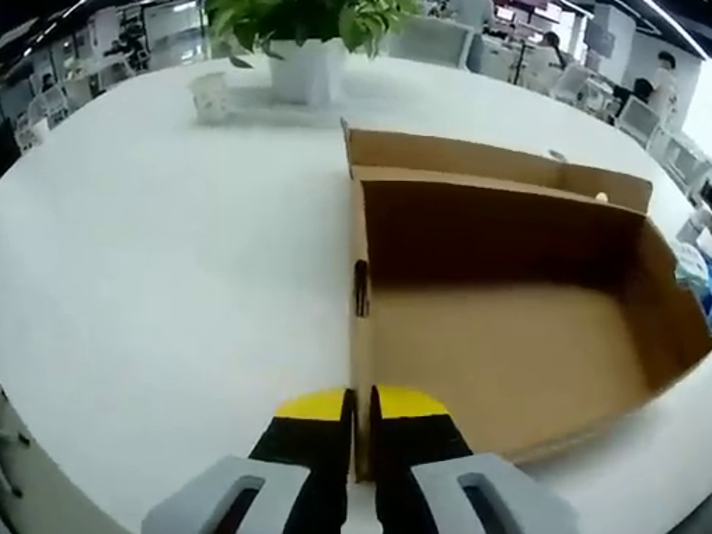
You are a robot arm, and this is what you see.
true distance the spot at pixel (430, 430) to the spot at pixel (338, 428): 2.8 centimeters
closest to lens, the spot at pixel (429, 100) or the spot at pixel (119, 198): the spot at pixel (119, 198)
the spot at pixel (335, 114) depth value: 44.3 centimeters
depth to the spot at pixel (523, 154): 30.2 centimeters
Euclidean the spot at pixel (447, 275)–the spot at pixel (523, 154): 20.7 centimeters
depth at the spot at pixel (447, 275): 22.7 centimeters
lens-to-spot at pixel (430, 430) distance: 7.5 centimeters
